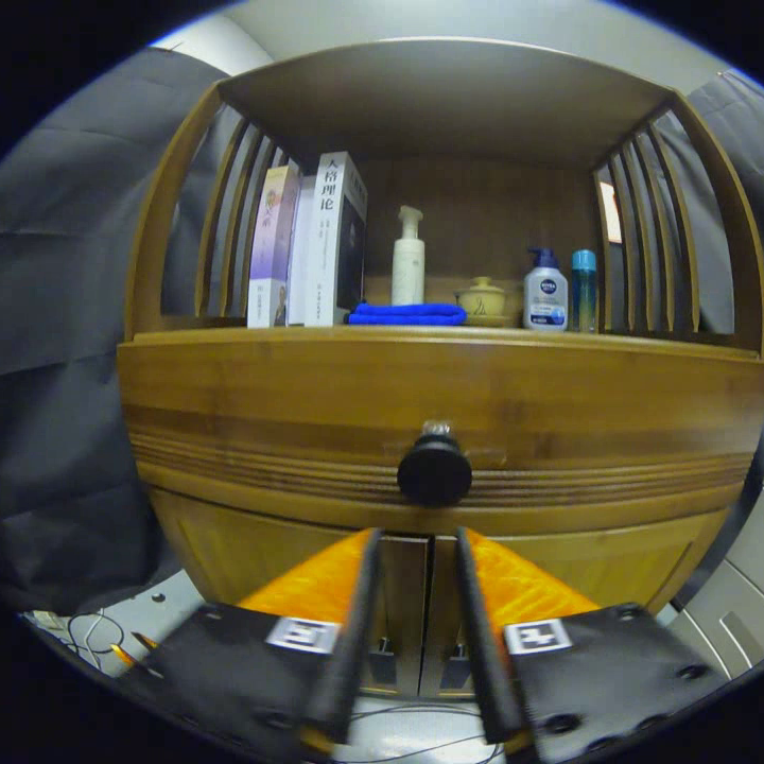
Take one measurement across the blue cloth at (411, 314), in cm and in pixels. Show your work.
Actual size ≈ 13.0 cm
Edges: (350, 314), (466, 314)
Size in the image = 466 − 350 = 116 px
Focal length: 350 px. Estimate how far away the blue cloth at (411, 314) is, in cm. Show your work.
Distance = focal length × actual size / size in the image = 350 × 13.0 / 116 = 39.2 cm
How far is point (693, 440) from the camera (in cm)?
19.7
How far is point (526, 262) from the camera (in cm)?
50.9
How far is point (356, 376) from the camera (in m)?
0.200
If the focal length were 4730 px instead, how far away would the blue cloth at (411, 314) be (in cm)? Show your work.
Distance = focal length × actual size / size in the image = 4730 × 13.0 / 116 = 530.1 cm
